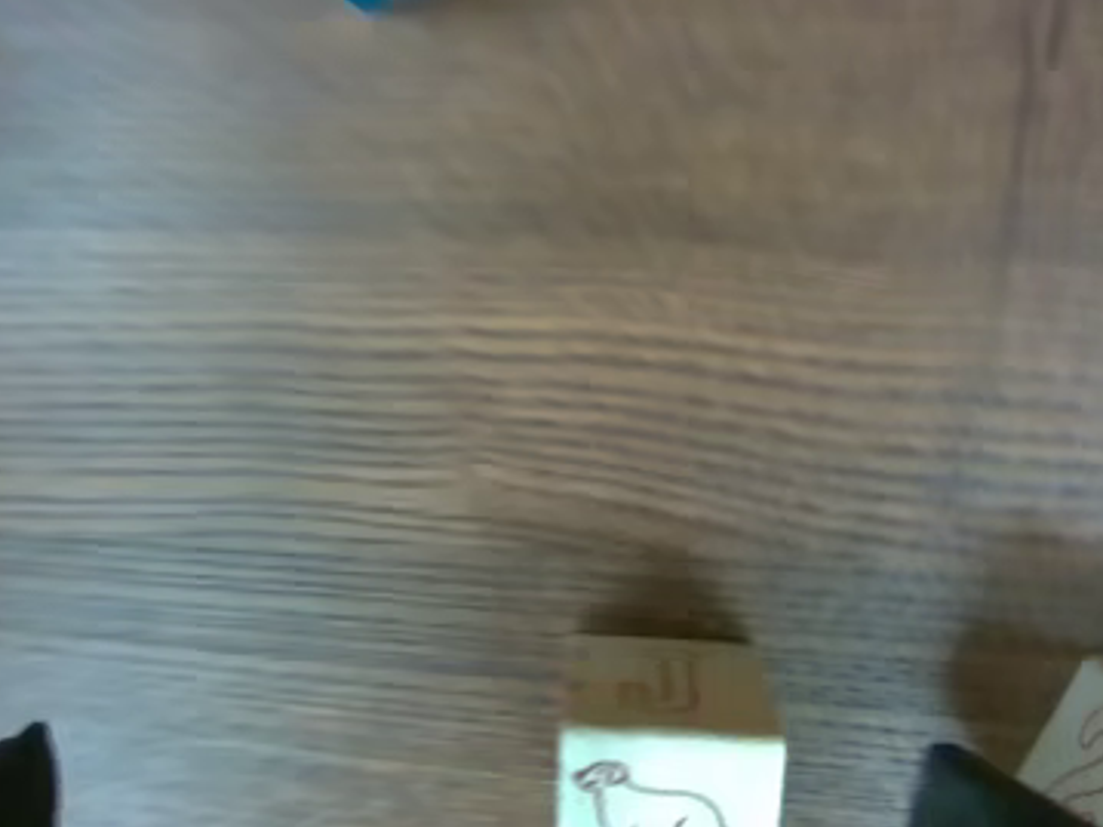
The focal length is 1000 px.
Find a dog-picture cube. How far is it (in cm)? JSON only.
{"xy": [668, 779], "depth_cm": 13.4}
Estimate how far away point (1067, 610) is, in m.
0.151
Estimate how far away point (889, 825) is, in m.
0.163
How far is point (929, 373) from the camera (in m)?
0.146
